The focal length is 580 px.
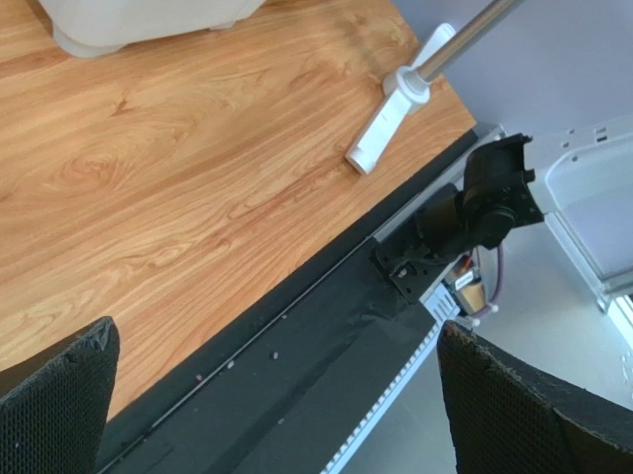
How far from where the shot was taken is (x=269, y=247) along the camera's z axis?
1.733 feet

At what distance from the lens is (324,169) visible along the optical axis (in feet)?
2.02

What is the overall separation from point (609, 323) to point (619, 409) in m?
0.86

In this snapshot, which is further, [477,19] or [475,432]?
[477,19]

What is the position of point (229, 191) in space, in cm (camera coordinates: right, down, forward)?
(-8.1, -4.2, 52.4)

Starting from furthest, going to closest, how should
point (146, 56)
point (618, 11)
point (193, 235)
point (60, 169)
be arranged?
point (618, 11), point (146, 56), point (193, 235), point (60, 169)

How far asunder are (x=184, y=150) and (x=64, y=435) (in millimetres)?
427

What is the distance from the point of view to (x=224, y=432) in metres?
0.43

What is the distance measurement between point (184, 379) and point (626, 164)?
1.316 ft

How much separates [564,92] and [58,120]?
26.01 inches

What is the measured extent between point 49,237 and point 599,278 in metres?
0.78

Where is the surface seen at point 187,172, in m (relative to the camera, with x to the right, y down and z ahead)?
(-0.115, -0.057, 0.504)

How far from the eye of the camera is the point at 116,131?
0.47 m

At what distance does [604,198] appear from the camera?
2.753 feet

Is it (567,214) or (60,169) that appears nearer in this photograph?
(60,169)

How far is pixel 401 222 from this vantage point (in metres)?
0.66

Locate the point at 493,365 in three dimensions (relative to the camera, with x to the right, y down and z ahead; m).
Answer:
(0.034, 0.025, 0.111)

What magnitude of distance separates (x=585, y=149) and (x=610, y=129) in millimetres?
27

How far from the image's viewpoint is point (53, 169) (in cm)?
42.8

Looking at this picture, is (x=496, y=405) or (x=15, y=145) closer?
(x=496, y=405)

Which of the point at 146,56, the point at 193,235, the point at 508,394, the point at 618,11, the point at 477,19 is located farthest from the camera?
the point at 618,11

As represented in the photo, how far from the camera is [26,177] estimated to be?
0.41 m

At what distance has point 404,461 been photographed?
0.52 metres
